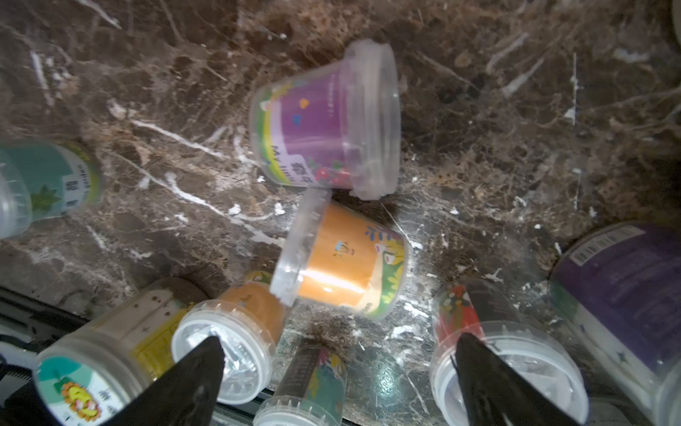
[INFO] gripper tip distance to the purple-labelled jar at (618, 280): 5.8 in
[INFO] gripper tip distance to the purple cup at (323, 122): 3.5 in
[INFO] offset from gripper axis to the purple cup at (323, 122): left by 0.3 in / up by 2.9 in
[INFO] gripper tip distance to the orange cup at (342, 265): 1.5 in
